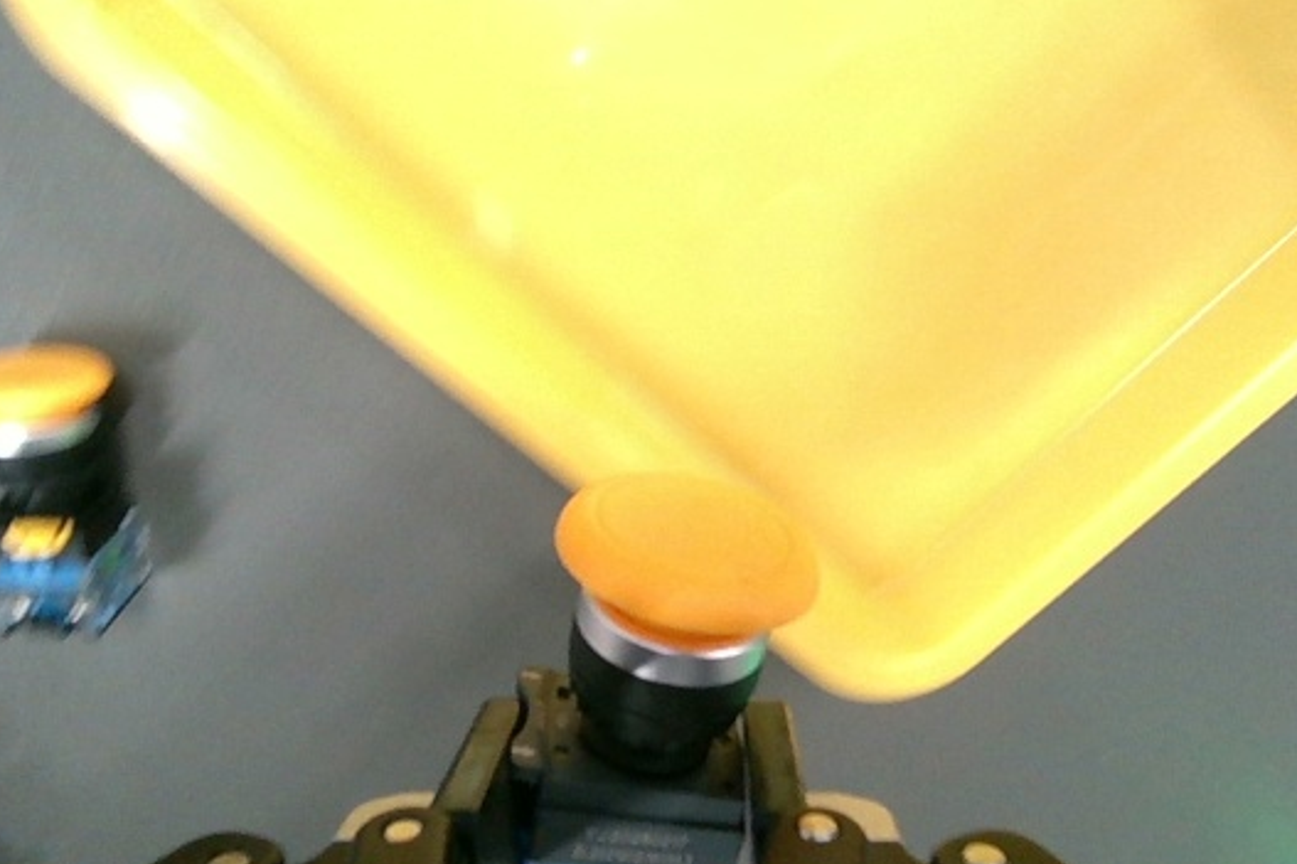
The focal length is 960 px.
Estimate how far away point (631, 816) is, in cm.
14.0
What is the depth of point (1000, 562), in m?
0.306
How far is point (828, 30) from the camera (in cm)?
25.8
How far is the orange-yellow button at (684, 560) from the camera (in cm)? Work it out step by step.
Actual size ≈ 3.7 cm
Endpoints: (562, 560), (815, 560)
Size in the image = 815 − 562 = 253 px
Distance = focal length × actual size ÷ size in the image = 960 × 3.7 ÷ 253 = 14.0 cm
